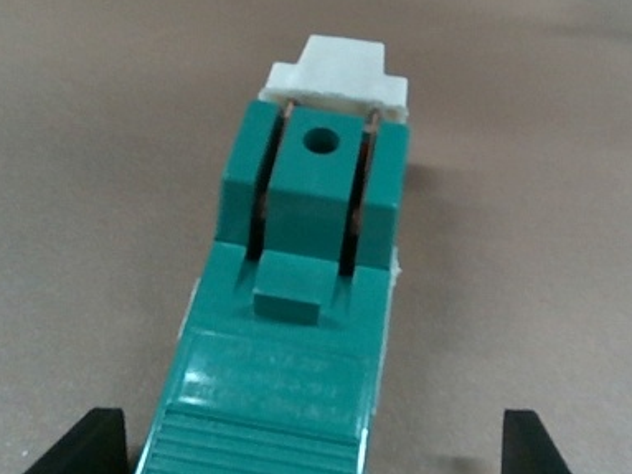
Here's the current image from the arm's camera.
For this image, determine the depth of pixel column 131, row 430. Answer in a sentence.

Pixel column 131, row 430 appears at a camera distance of 15.8 centimetres.

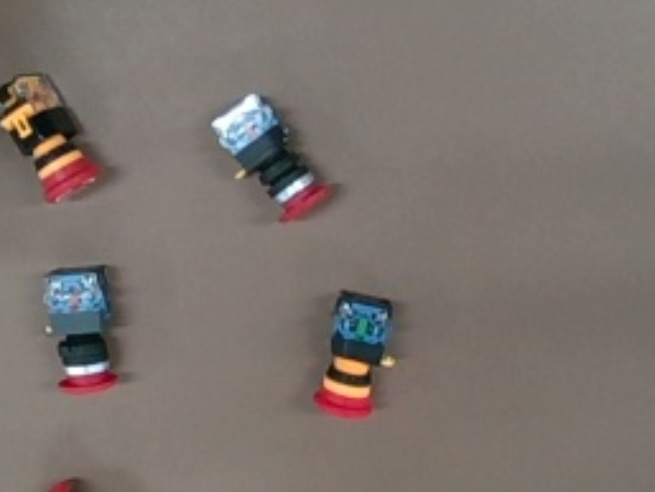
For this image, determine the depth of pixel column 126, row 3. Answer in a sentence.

Pixel column 126, row 3 appears at a camera distance of 60.9 centimetres.

